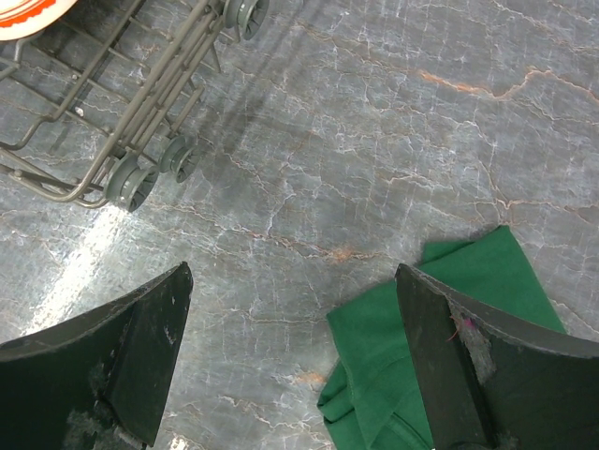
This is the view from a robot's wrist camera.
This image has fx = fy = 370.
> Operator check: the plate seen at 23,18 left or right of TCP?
left
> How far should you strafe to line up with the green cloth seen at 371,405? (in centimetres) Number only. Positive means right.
5.4
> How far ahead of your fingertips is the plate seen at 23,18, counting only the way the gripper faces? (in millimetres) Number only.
169
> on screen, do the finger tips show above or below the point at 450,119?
below
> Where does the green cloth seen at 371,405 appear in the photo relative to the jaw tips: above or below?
below
